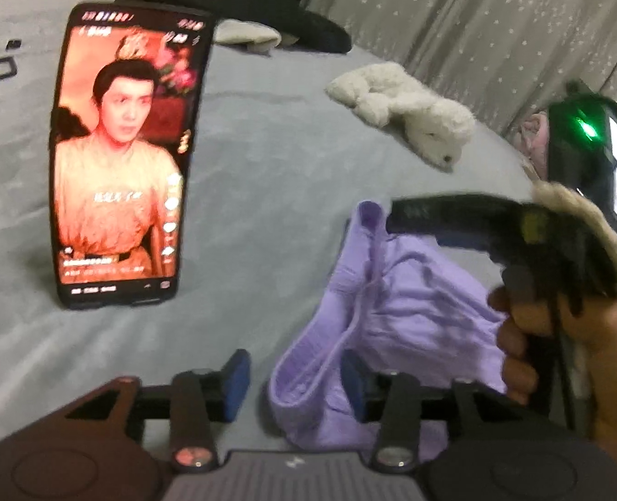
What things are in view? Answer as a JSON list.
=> ["phone", "purple garment", "white plush toy", "grey bedding", "curtain", "black handheld gripper", "hand"]
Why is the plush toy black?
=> It isn't; it's white.
Tell me which of pixel 463,19 and pixel 293,252 sits nearer to the lens.
=> pixel 293,252
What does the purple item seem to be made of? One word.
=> Fabric
Out of the phone near 128,154 and pixel 124,421, which is closer in?
=> pixel 124,421
